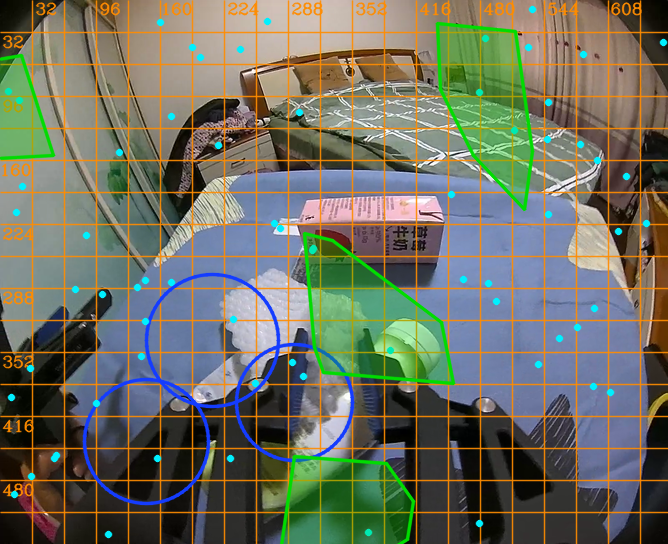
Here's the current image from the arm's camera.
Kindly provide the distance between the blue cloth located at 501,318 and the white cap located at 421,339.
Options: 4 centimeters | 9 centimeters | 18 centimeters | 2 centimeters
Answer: 9 centimeters
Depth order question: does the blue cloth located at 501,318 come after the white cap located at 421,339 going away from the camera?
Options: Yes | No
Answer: Yes
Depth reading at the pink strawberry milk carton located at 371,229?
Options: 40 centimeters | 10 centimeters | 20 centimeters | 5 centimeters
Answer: 20 centimeters
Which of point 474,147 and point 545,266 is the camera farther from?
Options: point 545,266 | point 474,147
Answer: point 474,147
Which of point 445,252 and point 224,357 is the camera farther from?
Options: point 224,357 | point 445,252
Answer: point 445,252
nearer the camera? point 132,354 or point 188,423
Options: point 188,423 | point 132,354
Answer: point 188,423
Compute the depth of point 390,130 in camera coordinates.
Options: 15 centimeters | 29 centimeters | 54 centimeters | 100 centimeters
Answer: 100 centimeters
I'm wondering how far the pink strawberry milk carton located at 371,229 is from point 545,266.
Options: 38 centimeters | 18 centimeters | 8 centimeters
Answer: 18 centimeters
